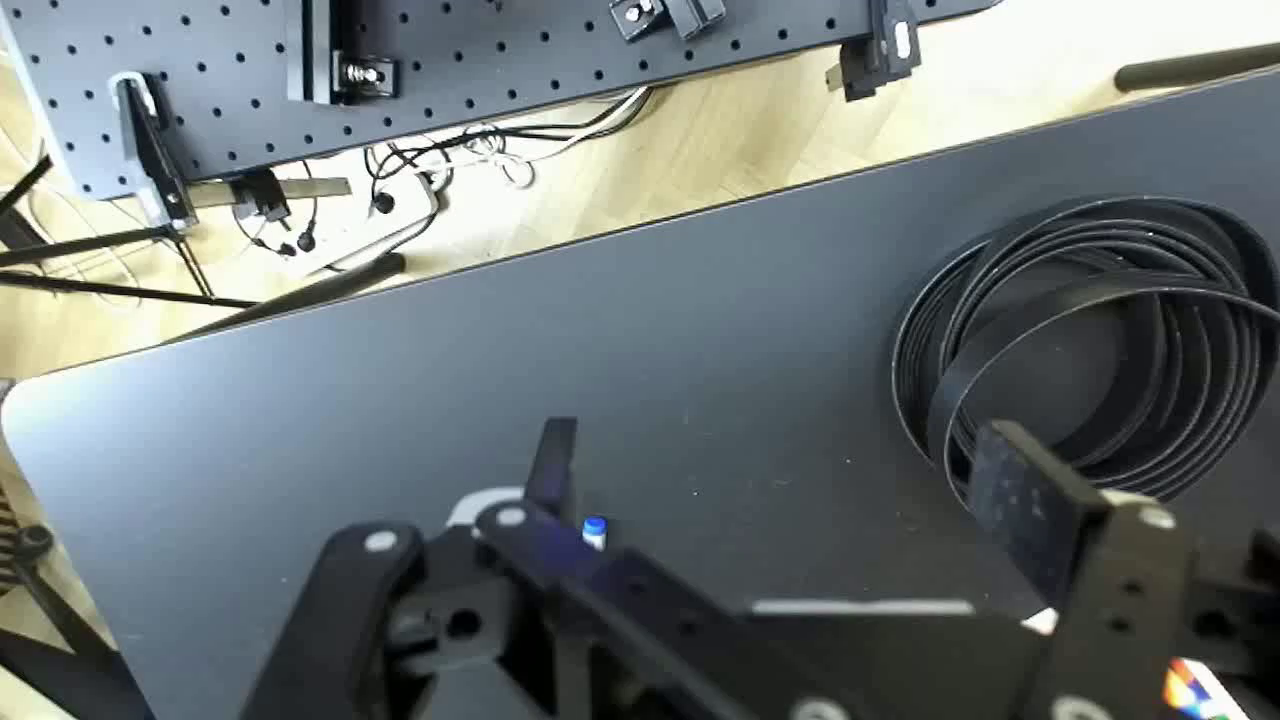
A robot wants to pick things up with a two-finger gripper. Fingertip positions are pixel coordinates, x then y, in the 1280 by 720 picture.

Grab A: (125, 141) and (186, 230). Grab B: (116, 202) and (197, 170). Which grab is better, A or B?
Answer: B

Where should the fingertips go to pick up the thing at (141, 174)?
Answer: [[107, 167], [193, 143]]

